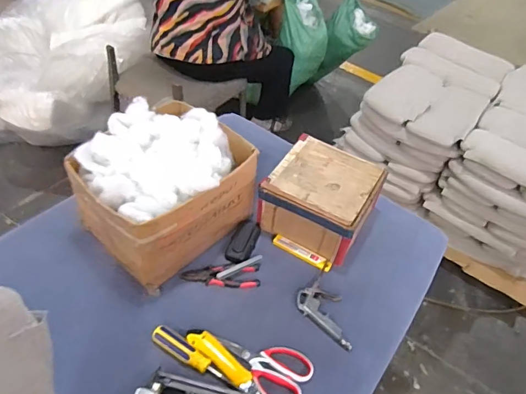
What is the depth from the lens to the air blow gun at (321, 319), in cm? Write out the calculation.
Edges: (308, 285), (351, 349)
Physical span across the line of sight: about 15.1 cm
Apparent span = sqrt((351 - 308)^2 + (349 - 285)^2) = 77 px
Focal length: about 430 px
Depth = focal length * physical span / apparent span = 430 * 15.1 / 77 = 84.3 cm
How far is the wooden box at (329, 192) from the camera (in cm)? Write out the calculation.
Edges: (263, 178), (361, 228)
Physical span across the line of sight: about 24.5 cm
Apparent span = sqrt((361 - 263)^2 + (228 - 178)^2) = 110 px
Depth = focal length * physical span / apparent span = 430 * 24.5 / 110 = 95.8 cm
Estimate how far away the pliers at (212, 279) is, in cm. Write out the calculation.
Edges: (180, 276), (259, 280)
Physical span across the line of sight: about 16.2 cm
Apparent span = sqrt((259 - 180)^2 + (280 - 276)^2) = 79 px
Depth = focal length * physical span / apparent span = 430 * 16.2 / 79 = 88.2 cm
